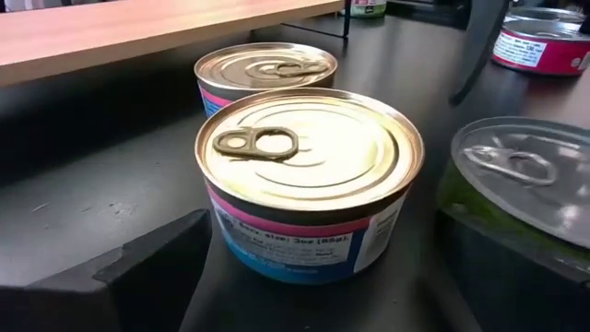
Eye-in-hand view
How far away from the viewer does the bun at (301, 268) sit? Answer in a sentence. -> I don't see any bun in this image.
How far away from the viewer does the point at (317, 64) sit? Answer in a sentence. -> The point at (317, 64) lies at roughly 18 cm from the camera.
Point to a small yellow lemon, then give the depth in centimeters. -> I'd need a view that shows the small yellow lemon, and this one doesn't.
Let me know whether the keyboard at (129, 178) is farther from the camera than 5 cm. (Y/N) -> I can't tell, because I don't see any keyboard.
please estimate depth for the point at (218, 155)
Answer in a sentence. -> The range from the camera to the point at (218, 155) is 10 cm.
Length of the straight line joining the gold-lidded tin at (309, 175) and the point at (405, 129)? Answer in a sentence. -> The 3D distance between the gold-lidded tin at (309, 175) and the point at (405, 129) comes to 4 cm.
